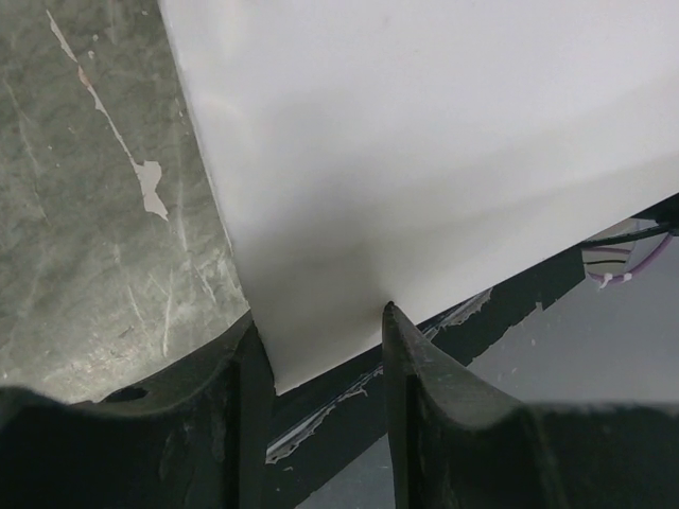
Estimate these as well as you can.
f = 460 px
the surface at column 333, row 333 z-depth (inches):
6
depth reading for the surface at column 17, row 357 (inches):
10
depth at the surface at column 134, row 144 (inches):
10
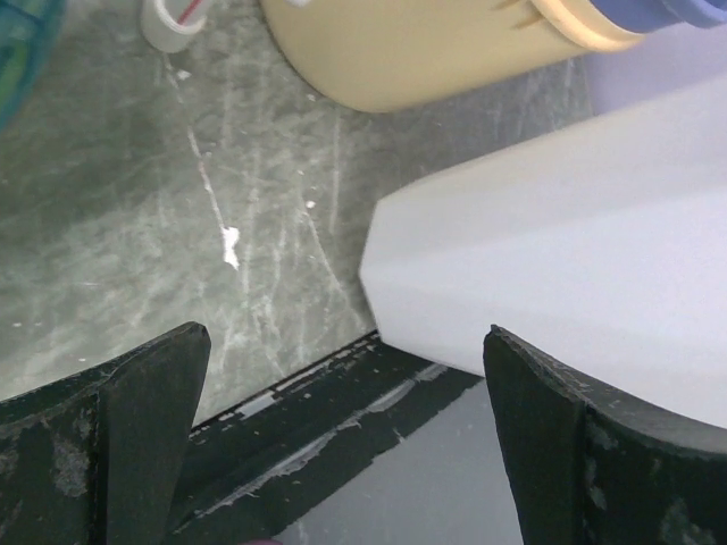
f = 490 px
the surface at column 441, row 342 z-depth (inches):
14
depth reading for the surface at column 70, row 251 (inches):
13
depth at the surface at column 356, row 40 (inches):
14
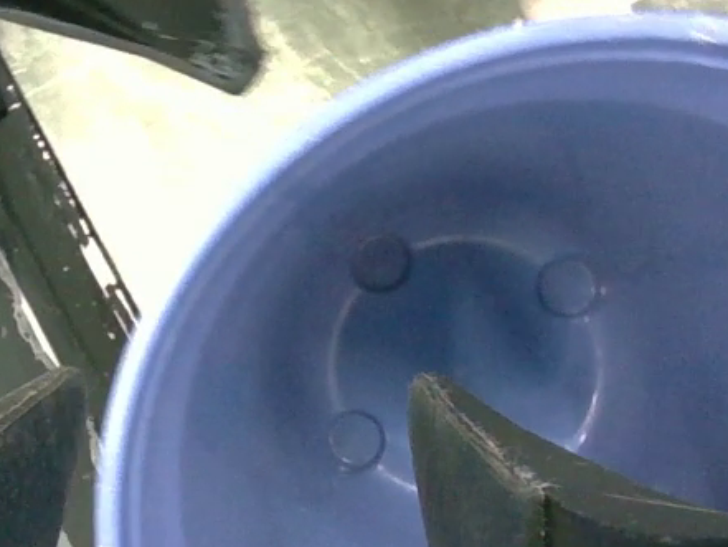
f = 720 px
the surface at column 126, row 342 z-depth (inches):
18
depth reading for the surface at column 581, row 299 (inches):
18
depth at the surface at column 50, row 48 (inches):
18
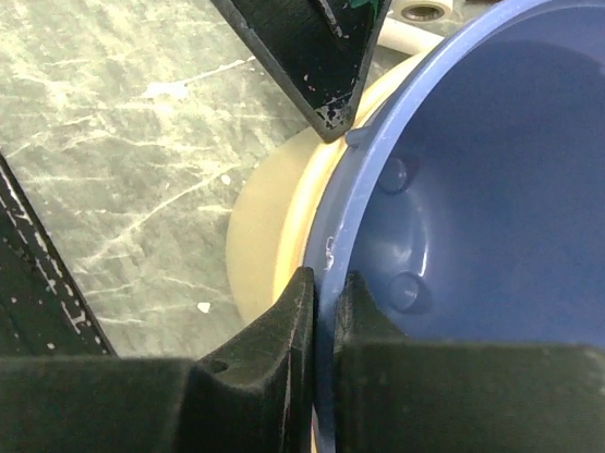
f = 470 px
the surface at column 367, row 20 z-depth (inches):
6
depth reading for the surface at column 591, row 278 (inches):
10
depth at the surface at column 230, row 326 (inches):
16
